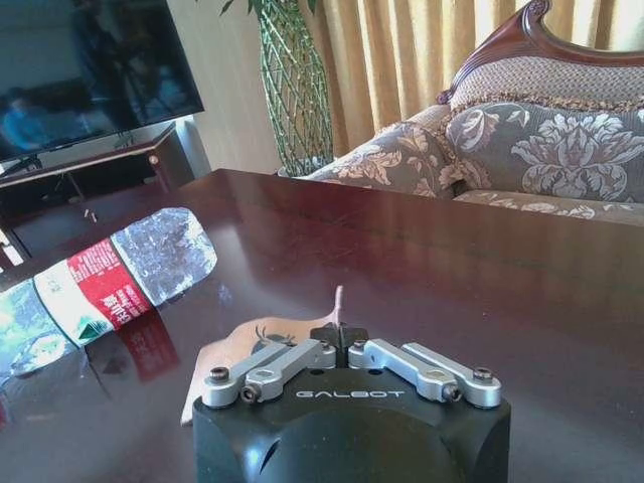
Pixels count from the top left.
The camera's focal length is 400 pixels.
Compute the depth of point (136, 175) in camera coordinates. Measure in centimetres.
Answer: About 213.3 centimetres
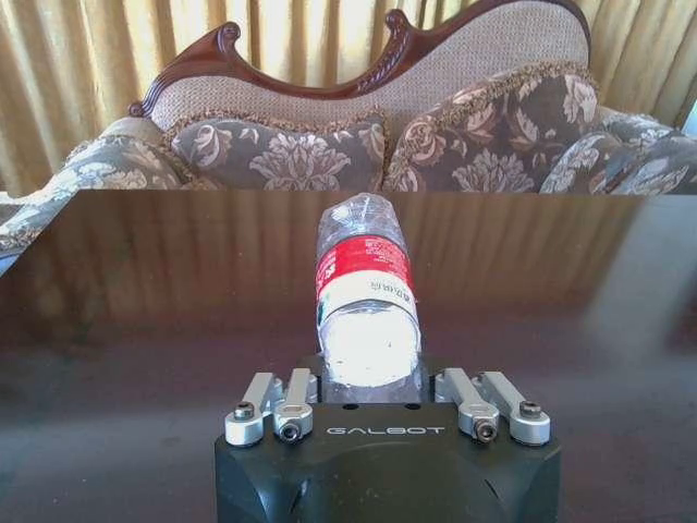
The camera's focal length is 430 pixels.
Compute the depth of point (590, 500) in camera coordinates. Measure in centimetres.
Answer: About 19.8 centimetres
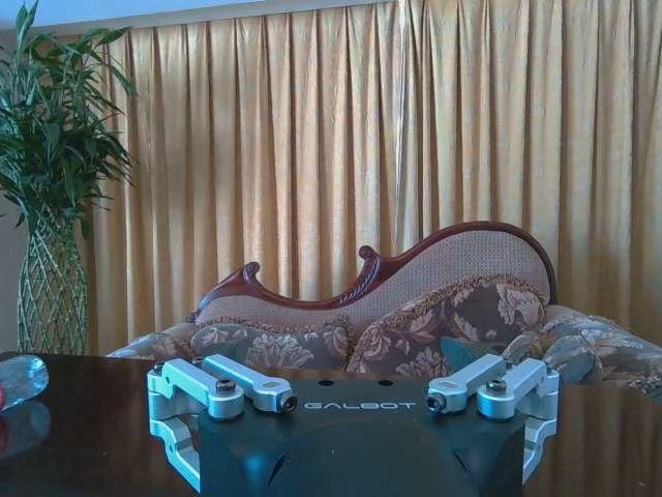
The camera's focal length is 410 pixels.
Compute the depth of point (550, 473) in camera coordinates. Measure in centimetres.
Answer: About 41.2 centimetres
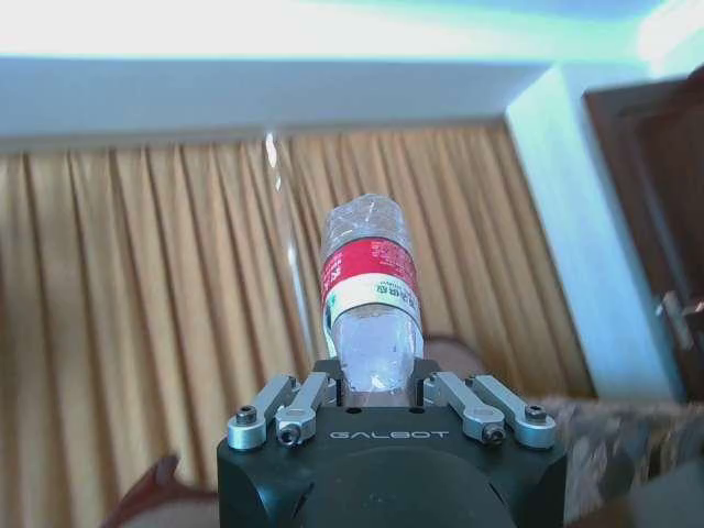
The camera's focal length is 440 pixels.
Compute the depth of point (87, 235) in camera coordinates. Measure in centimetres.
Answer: About 206.7 centimetres
